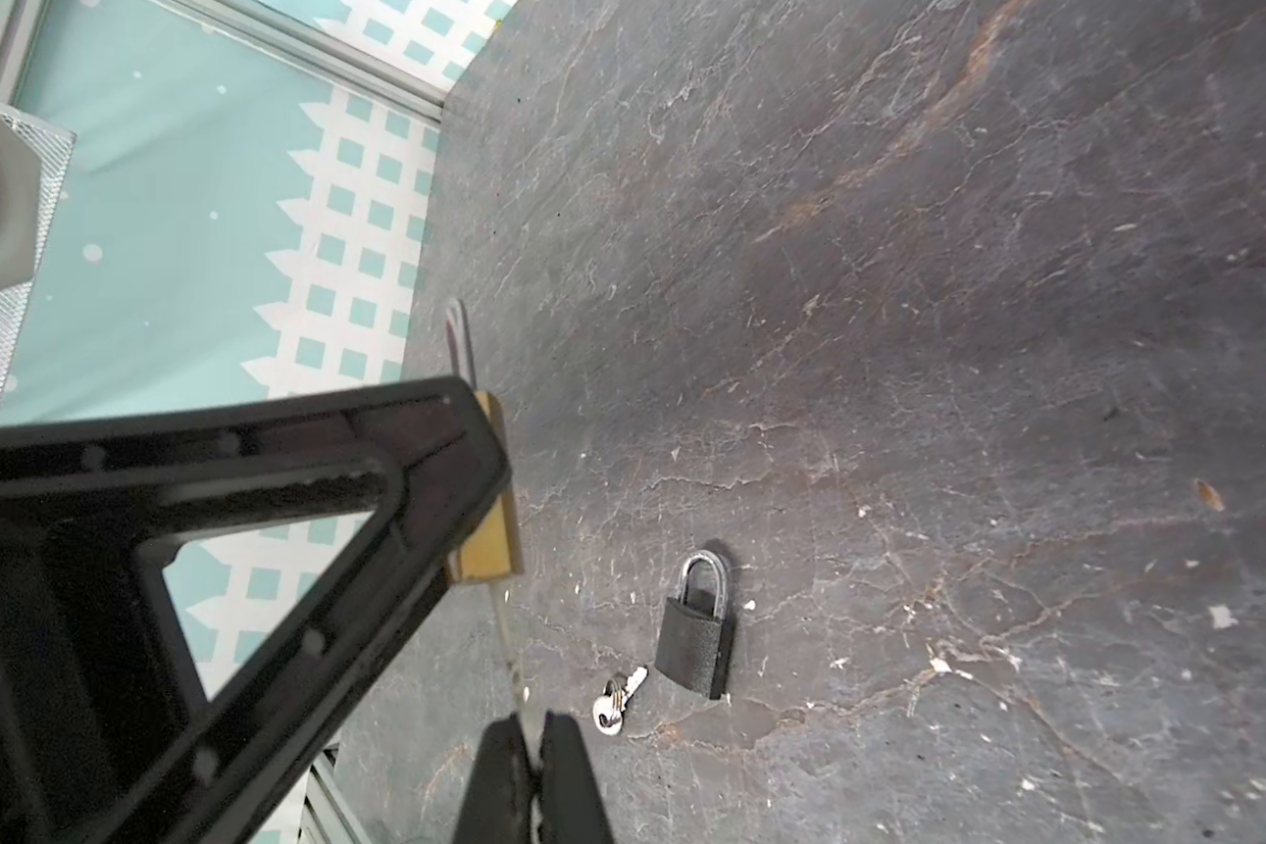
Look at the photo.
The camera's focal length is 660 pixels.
Advising a photographer using on-camera flash on two matching objects: which risks being overexposed, the dark padlock at x=700, y=632 or the brass padlock at x=489, y=541?
A: the brass padlock B: the dark padlock
-> A: the brass padlock
Which wording, closer to or farther from, turns 'the brass padlock at x=489, y=541 is ___ the lens than the dark padlock at x=700, y=632' into an incorrect statement?
A: farther from B: closer to
-> A: farther from
If the dark padlock at x=700, y=632 tows the brass padlock at x=489, y=541 behind it, which way is the pair heading in the image, left or right?
A: left B: right
-> B: right
